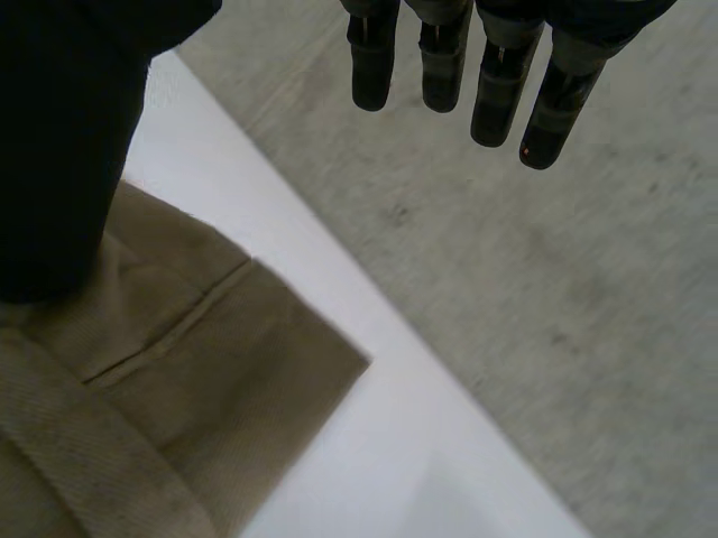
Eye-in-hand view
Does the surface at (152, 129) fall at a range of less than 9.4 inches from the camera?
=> no
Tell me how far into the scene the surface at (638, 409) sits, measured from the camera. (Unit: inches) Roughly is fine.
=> Roughly 16 inches.
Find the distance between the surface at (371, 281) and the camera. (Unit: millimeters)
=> Looks like 489 millimeters.
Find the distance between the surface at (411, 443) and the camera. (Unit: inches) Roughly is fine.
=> It's roughly 11 inches from the lens.
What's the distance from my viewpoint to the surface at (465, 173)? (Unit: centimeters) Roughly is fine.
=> Approximately 45 centimeters.
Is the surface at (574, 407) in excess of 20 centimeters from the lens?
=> yes
